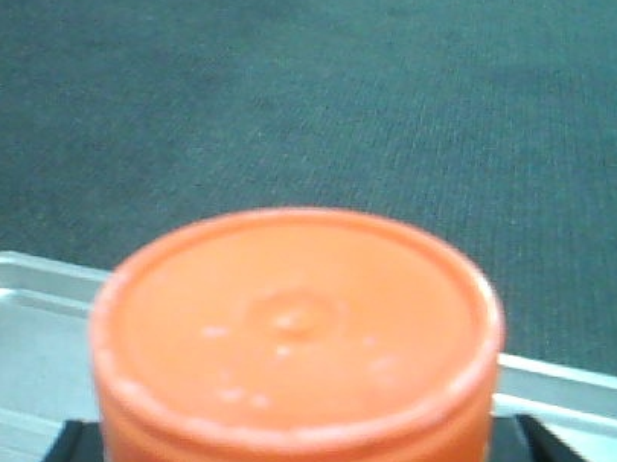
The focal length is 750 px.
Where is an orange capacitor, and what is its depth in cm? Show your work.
Position in the image: (294, 360)
Edges: (104, 431), (488, 431)
Apparent size = 488 - 104 = 384 px
Actual size ≈ 3.6 cm
Distance = focal length × actual size / apparent size = 750 × 3.6 / 384 = 7.0 cm
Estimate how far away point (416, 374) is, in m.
0.070
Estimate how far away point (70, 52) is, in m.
0.346
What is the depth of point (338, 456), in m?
0.064
